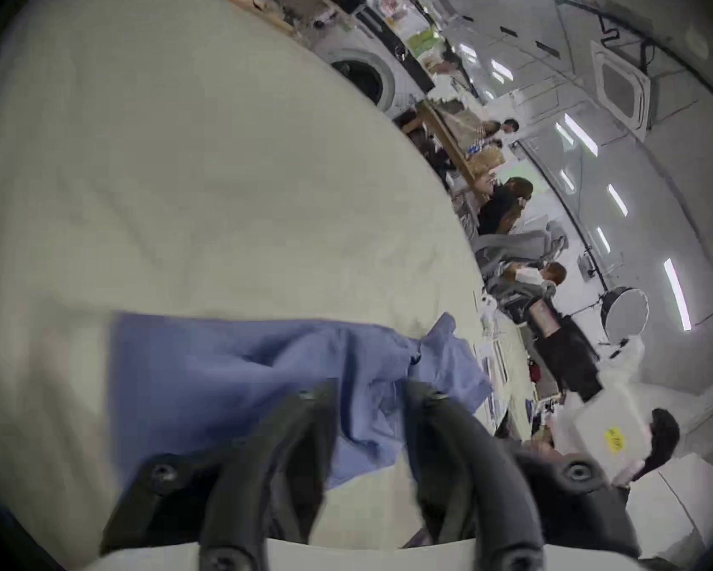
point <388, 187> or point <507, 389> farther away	point <507, 389>
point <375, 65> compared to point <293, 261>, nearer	point <293, 261>
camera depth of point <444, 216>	76.9 cm
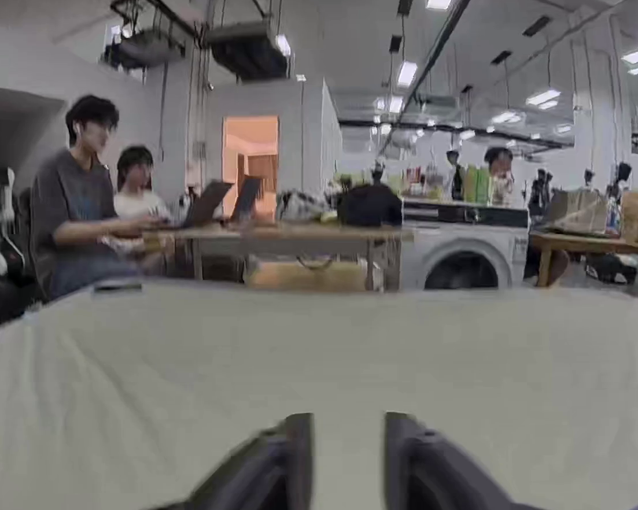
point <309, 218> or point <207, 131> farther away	point <207, 131>
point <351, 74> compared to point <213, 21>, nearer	point <213, 21>
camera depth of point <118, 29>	405.8 cm
